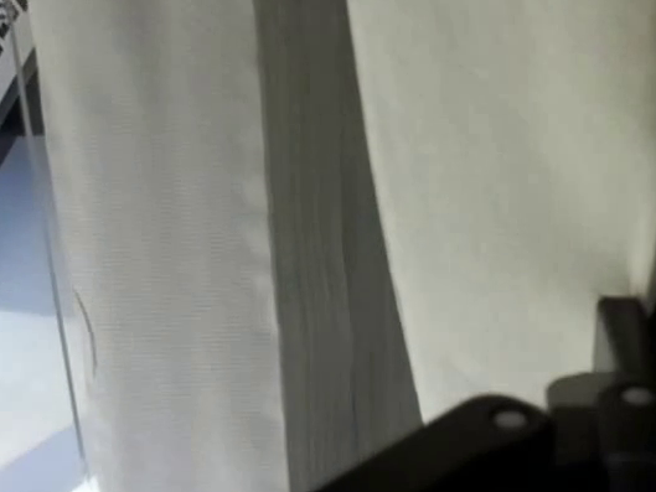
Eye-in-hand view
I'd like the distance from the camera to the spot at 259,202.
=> The camera is 255 mm from the spot at 259,202.
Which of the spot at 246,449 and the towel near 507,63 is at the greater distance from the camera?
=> The spot at 246,449 is the more distant one.
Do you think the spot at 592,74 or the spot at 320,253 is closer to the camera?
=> I'd say the spot at 592,74.
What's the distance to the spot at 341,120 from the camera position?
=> Roughly 274 mm from the viewpoint.
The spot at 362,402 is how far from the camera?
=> I'd estimate 314 mm.
